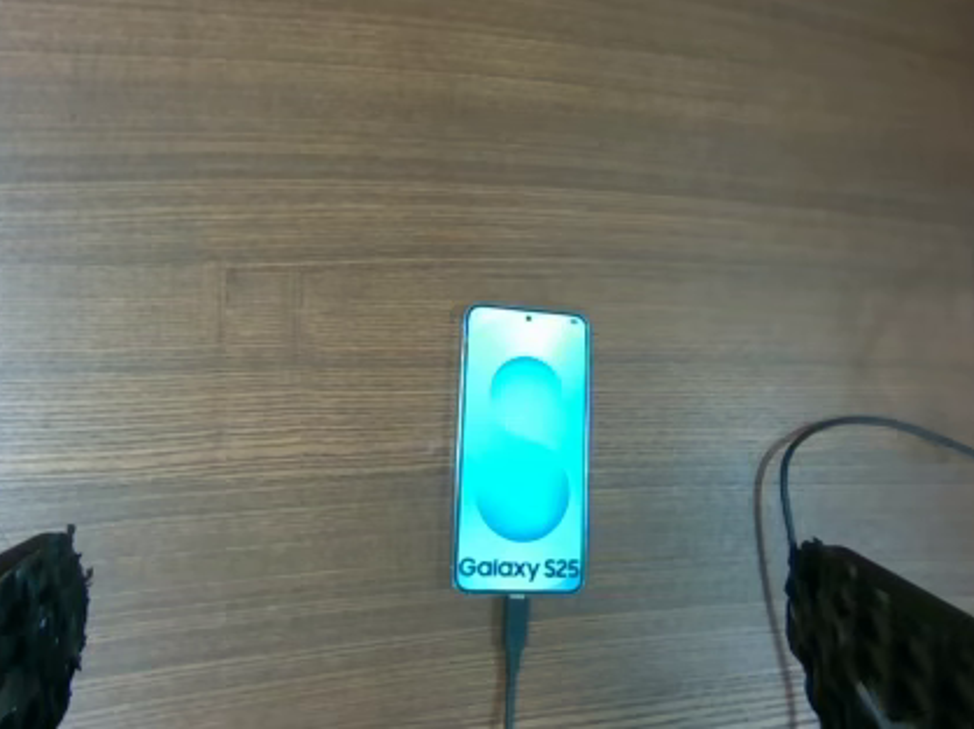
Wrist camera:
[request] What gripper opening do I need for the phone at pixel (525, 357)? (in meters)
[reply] Around 0.070 meters across.
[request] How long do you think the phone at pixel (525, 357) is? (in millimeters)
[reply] It measures roughly 146 millimeters.
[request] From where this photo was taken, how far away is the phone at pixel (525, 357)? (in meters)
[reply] 0.403 meters or so.
